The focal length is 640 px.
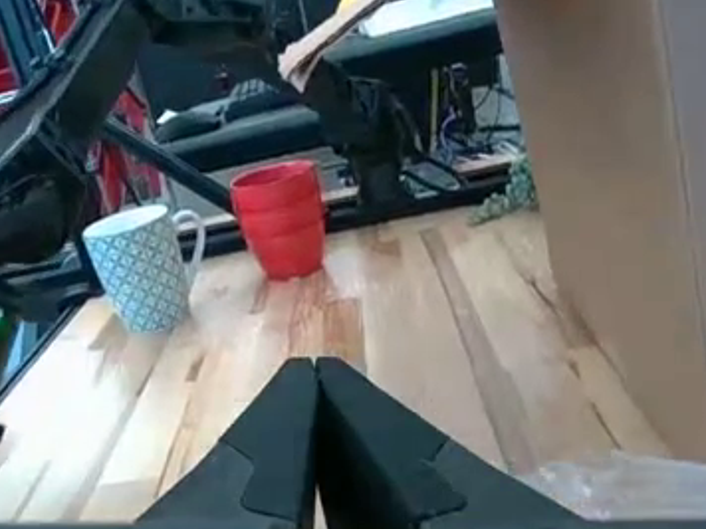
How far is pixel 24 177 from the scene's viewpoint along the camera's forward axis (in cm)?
30.2

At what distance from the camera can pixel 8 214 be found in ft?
0.961

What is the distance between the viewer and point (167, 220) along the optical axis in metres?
0.587

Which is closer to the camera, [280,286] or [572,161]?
[572,161]

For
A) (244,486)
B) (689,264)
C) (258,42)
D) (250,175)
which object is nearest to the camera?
(244,486)

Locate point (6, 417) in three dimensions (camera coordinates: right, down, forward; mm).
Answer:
(-284, 126, 491)

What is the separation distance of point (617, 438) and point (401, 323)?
0.198 meters

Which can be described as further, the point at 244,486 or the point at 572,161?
the point at 572,161

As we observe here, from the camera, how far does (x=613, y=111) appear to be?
28.0cm

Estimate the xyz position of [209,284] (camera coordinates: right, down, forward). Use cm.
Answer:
(-15.5, 2.1, 67.5)

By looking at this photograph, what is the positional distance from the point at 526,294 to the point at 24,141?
14.45 inches

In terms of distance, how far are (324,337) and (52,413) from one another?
8.91 inches

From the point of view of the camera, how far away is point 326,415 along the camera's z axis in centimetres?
8.7

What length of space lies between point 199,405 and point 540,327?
243 mm

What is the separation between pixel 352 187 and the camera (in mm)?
788

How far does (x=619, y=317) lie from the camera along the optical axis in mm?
366

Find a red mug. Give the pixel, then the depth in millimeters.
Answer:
(282, 218), 636 millimeters

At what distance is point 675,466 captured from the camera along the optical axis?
303 mm

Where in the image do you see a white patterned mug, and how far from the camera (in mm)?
[149, 270], 576 mm
